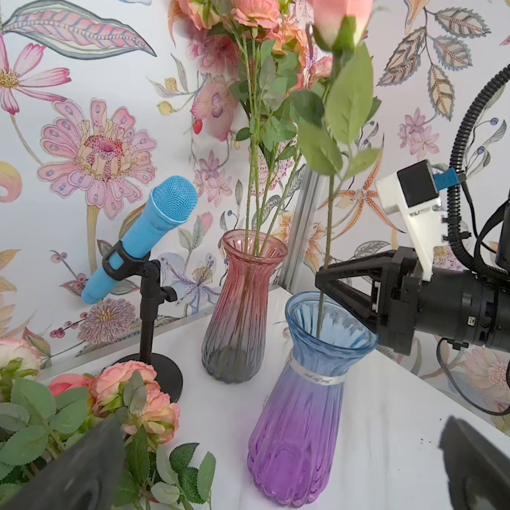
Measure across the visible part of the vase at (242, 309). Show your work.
Real size ≈ 21.3 cm
Edges: (229, 382), (255, 240)
Apparent size = √((255 − 229)² + (382 − 240)²) = 144 px
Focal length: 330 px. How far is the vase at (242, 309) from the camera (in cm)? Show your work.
Depth = focal length × real size ÷ apparent size = 330 × 21.3 ÷ 144 = 48.8 cm
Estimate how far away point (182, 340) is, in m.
0.59
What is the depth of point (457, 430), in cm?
8.9
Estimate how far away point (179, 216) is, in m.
0.37
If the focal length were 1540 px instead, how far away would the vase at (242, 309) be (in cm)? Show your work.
Depth = focal length × real size ÷ apparent size = 1540 × 21.3 ÷ 144 = 227.8 cm
